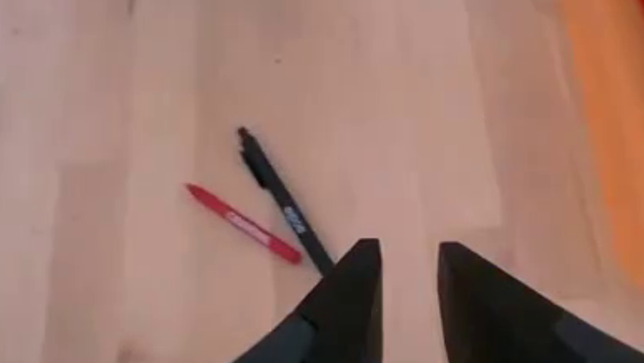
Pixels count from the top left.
Distance from point (513,92) to the red crayon seen at (232,218)? Don't use digits.
=> Eight inches
If I'm looking through this camera, how far away is the black pen seen at (282,195)? Don't use digits.
=> Thirteen inches
Give the depth of the red crayon seen at (232,218) relative to the camera. Don't use digits.
=> Thirteen inches
